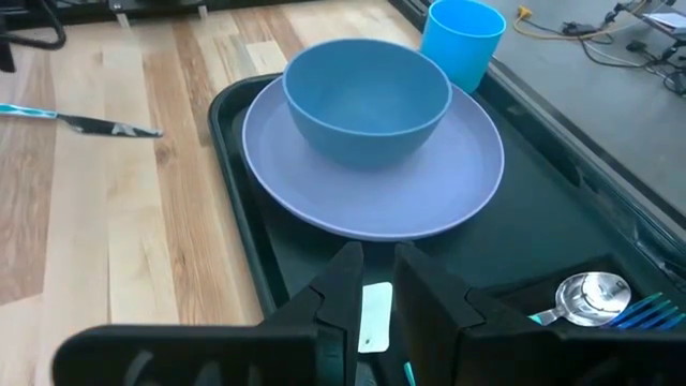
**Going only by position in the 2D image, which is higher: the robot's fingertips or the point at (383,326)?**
The robot's fingertips are higher in the 2D image.

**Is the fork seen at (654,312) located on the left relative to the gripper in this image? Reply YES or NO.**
NO

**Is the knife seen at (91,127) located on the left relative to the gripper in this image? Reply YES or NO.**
YES

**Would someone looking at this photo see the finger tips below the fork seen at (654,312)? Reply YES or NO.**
NO.

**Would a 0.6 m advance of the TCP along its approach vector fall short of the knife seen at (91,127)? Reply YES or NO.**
NO

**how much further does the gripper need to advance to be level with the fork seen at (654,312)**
Around 12.9 cm to go.

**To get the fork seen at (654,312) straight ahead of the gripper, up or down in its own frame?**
It's down.

